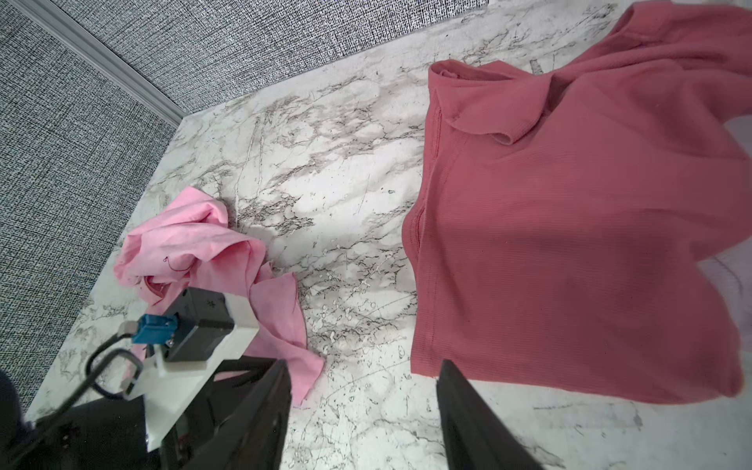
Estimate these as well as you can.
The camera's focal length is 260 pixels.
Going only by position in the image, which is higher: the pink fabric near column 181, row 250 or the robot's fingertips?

the pink fabric near column 181, row 250

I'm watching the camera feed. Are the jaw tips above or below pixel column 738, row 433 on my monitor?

above

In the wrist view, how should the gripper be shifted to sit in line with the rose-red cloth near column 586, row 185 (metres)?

0.136 to the right / 0.037 up

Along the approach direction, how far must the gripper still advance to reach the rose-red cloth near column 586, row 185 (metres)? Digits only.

0.090

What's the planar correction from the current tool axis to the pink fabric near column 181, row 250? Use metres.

0.237 to the left / 0.094 down

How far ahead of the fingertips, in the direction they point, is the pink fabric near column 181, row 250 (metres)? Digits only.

0.235

